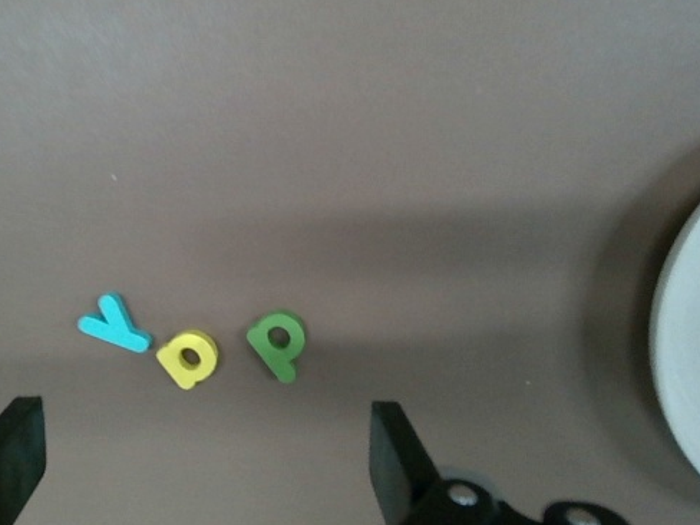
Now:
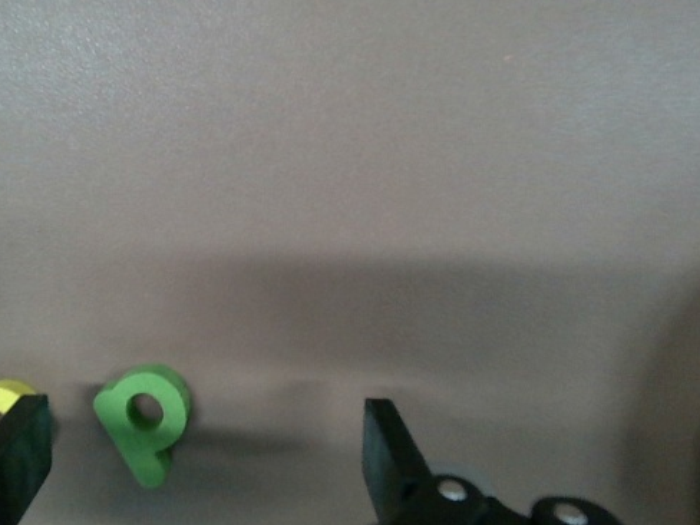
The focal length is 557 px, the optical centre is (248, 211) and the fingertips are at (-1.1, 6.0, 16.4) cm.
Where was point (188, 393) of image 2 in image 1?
[303, 323]
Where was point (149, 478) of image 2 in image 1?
[287, 377]
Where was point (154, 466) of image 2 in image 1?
[289, 370]
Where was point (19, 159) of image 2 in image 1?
[174, 171]
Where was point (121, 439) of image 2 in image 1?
[266, 356]
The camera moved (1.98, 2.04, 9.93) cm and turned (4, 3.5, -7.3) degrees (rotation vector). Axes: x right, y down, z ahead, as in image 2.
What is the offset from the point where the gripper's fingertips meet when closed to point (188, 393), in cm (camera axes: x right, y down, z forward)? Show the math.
In image 1: (303, 323)
Lens distortion: small
With the camera's turn undone = (303, 323) rotated by (-4, -3.5, 7.3) degrees = (252, 368)
Disparity in x = 252 − 188 = 64 px
Pixels from centre = 252 − 248 = 4 px
Depth = (focal length × move right − pixels from centre × move ahead) ÷ disparity = (557 × 1.98 − 4 × 9.93) ÷ 64 = (1102.86 − 39.72) ÷ 64 = 1063.14 ÷ 64 = 16.6 cm
Right of the camera = (x − centre x) × depth ÷ focal length = (188 − 248) × 16.6 ÷ 557 = -1.8 cm
Down from the camera = (y − centre y) × depth ÷ focal length = (393 − 211) × 16.6 ÷ 557 = 5.4 cm
From the fingertips = (right, down, depth) − fingertips = (-1.8, 5.4, 16.6) − (-1.1, 6.0, 16.4) = (-0.7, -0.6, 0.2) cm
Between the fingers? yes
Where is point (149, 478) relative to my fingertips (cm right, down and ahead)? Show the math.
In image 1: (287, 377)
Lens distortion: small
With the camera's turn undone = (287, 377) rotated by (-4, -3.5, 7.3) degrees = (229, 422)
Disparity in x = 229 − 149 = 80 px
Pixels from centre = 229 − 248 = -19 px
Depth = (focal length × move right − pixels from centre × move ahead) ÷ disparity = (557 × 1.98 − (-19) × 9.93) ÷ 80 = (1102.86 − (-188.67)) ÷ 80 = 1291.53 ÷ 80 = 16.1 cm
Right of the camera = (x − centre x) × depth ÷ focal length = (149 − 248) × 16.1 ÷ 557 = -2.9 cm
Down from the camera = (y − centre y) × depth ÷ focal length = (478 − 211) × 16.1 ÷ 557 = 7.7 cm
From the fingertips = (right, down, depth) − fingertips = (-2.9, 7.7, 16.1) − (-1.1, 6.0, 16.4) = (-1.8, 1.7, -0.3) cm
Between the fingers? maybe
